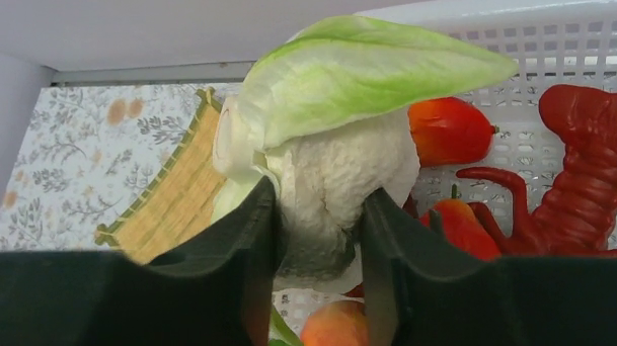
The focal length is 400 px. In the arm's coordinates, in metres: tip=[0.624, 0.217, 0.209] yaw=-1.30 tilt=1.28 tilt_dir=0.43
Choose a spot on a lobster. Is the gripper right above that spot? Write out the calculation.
Lobster: at (602, 126)
Going straight down, the gripper lands at: (320, 185)
Gap right in the picture ≈ 0.110 m
Gap up in the picture ≈ 0.048 m
Picture right, in the arm's axes = (cos(yaw), sin(yaw)) = (cos(-1.30), sin(-1.30)) = (0.267, -0.964)
Picture up, in the arm's axes = (-sin(yaw), cos(yaw)) = (0.964, 0.267)
Move = gap right × picture right + gap up × picture up = 0.110 × (0.267, -0.964) + 0.048 × (0.964, 0.267) = (0.076, -0.093) m
New position = tip + move = (0.624, 0.217) + (0.076, -0.093) = (0.700, 0.124) m
Distance to move = √(0.076² + (-0.093)²) = 0.120 m
Lined up (within 0.02 m)? 0.120 ≥ 0.02, so no
